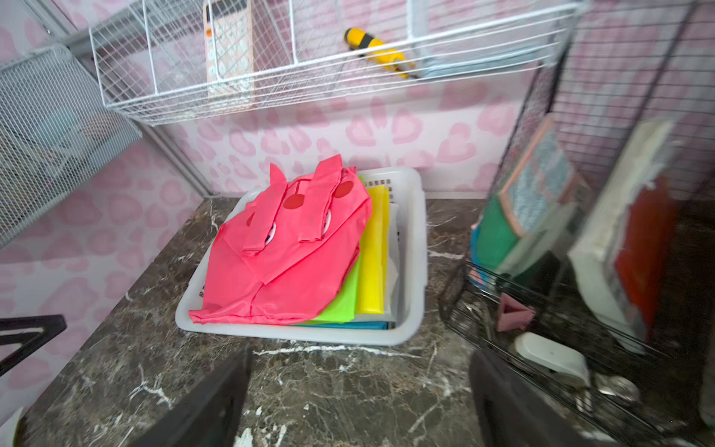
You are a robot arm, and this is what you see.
<question>What's the fingertip-to-target distance if the target is the white slotted plastic basket located at (400, 179)?</question>
<answer>34.9 cm</answer>
